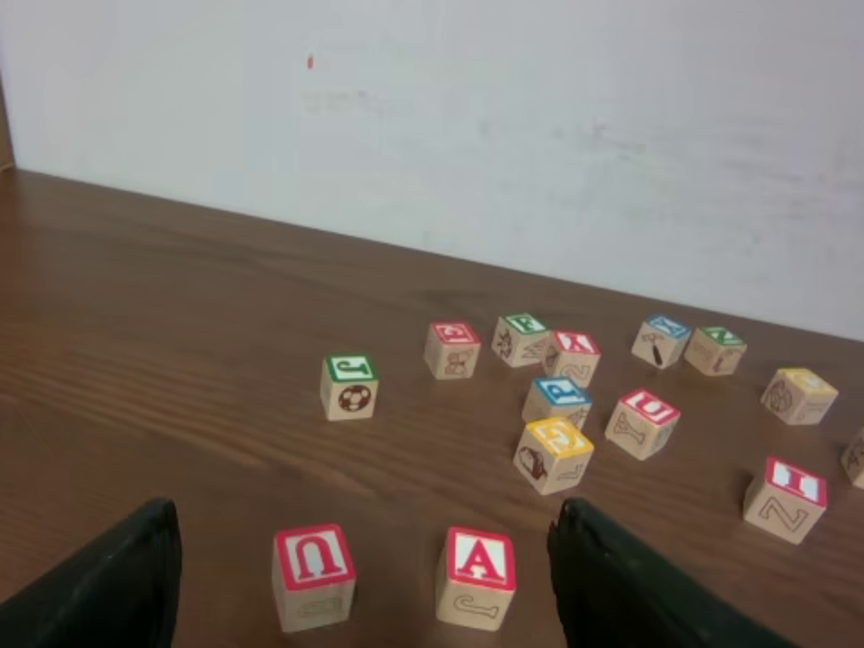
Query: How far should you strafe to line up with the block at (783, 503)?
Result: 23.8 centimeters to the right
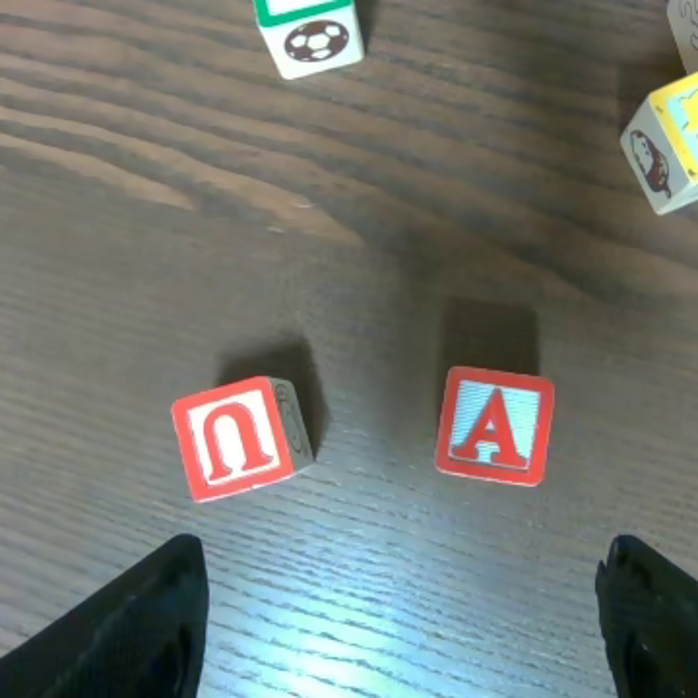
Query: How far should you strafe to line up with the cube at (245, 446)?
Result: 4.3 centimeters to the left
